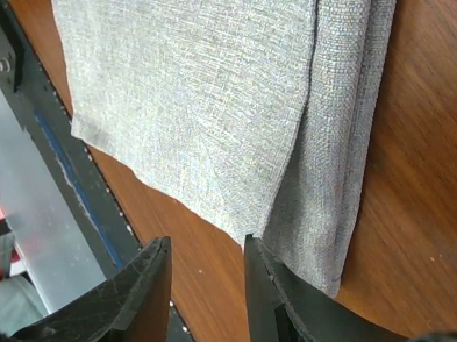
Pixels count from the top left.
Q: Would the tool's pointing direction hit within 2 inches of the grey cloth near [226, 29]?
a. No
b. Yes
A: b. Yes
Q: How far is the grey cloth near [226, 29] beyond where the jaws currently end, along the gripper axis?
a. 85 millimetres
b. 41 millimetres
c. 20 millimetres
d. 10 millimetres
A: a. 85 millimetres
